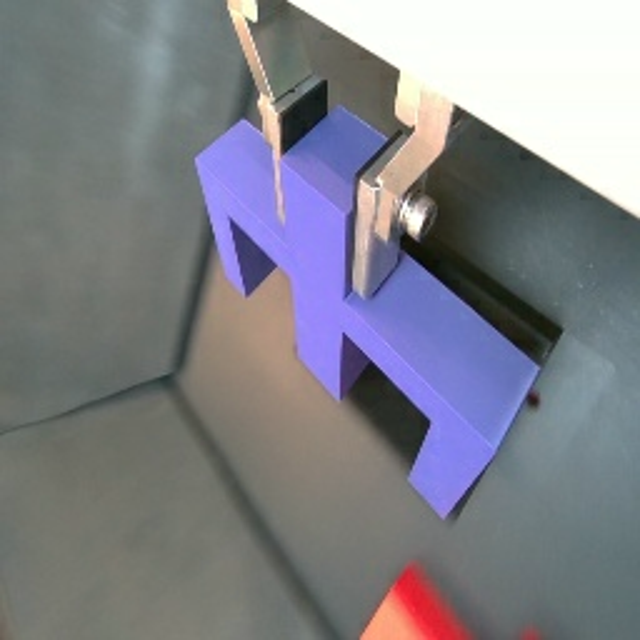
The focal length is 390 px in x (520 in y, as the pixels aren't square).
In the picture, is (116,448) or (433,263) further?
(116,448)

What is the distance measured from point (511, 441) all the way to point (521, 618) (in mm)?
76

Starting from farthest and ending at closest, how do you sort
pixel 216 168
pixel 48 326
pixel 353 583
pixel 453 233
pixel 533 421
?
pixel 48 326 → pixel 353 583 → pixel 453 233 → pixel 533 421 → pixel 216 168

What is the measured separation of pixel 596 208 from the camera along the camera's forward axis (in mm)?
188

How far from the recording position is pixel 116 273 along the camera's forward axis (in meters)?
0.364

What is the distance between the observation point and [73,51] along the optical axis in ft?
0.998

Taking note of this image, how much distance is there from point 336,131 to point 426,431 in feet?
0.459

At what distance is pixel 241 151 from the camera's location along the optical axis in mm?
186

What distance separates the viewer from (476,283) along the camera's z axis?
18.4 cm

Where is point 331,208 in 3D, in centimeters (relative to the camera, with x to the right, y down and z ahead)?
(0.6, -2.7, 12.5)

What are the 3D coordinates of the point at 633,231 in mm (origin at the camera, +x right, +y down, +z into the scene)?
(150, -31, 180)

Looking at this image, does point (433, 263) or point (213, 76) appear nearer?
point (433, 263)

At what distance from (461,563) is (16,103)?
41.5cm

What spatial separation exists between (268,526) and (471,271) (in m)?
0.238

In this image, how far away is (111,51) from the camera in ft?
1.002

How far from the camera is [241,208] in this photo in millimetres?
176

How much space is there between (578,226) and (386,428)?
0.414 feet

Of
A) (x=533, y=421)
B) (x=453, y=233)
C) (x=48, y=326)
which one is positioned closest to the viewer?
(x=533, y=421)

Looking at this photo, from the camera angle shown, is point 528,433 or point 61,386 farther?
point 61,386

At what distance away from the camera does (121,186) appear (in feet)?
1.111

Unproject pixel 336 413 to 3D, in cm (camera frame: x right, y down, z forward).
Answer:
(1.7, 5.2, 28.9)

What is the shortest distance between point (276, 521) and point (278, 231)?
23.1cm

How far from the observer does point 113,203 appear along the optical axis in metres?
0.343
